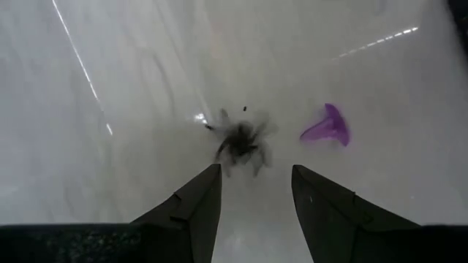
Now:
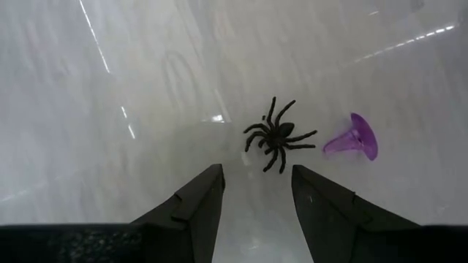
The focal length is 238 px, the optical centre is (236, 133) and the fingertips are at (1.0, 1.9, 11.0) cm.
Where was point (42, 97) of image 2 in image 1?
[24, 94]
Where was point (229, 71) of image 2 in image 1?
[209, 71]
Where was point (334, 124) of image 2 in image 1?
[310, 115]
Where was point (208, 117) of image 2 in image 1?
[190, 115]
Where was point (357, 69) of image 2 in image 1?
[329, 68]
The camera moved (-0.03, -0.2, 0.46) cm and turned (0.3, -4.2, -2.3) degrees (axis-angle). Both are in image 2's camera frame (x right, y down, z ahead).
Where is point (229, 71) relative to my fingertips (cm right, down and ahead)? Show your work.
Same point in image 1: (209, 71)
Lens distortion: small
With the camera's turn undone = (209, 71) rotated by (-0.3, 4.2, 2.3) degrees = (229, 72)
Shift in y = 72 - 71 = 1 px, too small to triangulate
Estimated depth: about 10.8 cm
Right of the camera = (x - centre x) * depth / focal length = (229 - 236) * 10.8 / 238 = -0.3 cm
Down from the camera = (y - centre y) * depth / focal length = (71 - 133) * 10.8 / 238 = -2.8 cm
Offset = (right, down, depth) - fingertips = (-0.3, -2.8, 10.8) - (1.0, 1.9, 11.0) = (-1.3, -4.7, -0.2) cm
Between the fingers? no
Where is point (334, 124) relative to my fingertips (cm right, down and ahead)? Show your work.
Same point in image 1: (310, 115)
Lens distortion: small
With the camera's turn undone = (310, 115) rotated by (-0.3, 4.2, 2.3) degrees = (330, 119)
Shift in y = 119 - 124 = -5 px, too small to triangulate
Estimated depth: about 11.3 cm
Right of the camera = (x - centre x) * depth / focal length = (334 - 236) * 11.3 / 238 = 4.7 cm
Down from the camera = (y - centre y) * depth / focal length = (124 - 133) * 11.3 / 238 = -0.4 cm
Offset = (right, down, depth) - fingertips = (4.7, -0.4, 11.3) - (1.0, 1.9, 11.0) = (3.7, -2.3, 0.3) cm
Between the fingers? no
